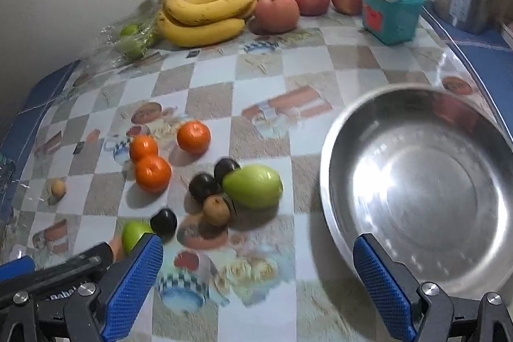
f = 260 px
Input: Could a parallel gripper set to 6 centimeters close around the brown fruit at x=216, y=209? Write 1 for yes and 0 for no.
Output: 1
